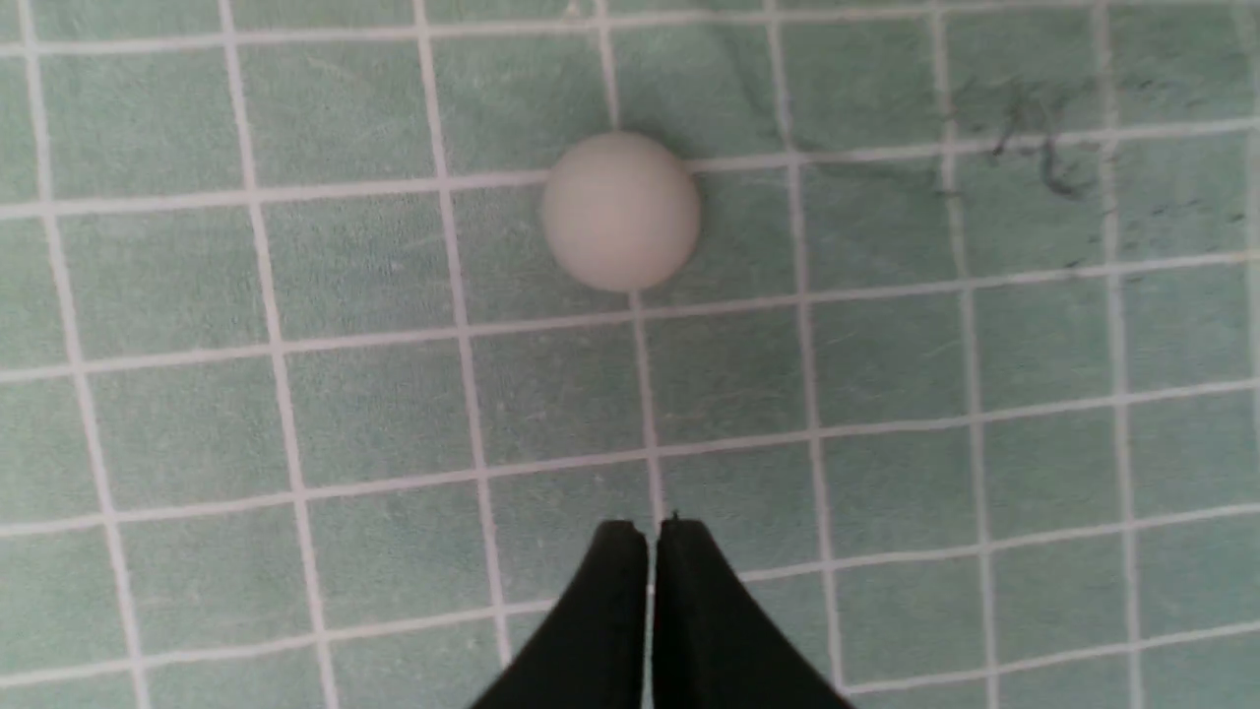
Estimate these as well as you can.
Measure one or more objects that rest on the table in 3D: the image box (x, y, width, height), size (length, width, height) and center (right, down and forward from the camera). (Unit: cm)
white ball: [542, 132, 159, 159], [3.8, 3.8, 2.6], [-0.3, -3.6, 22.8] cm

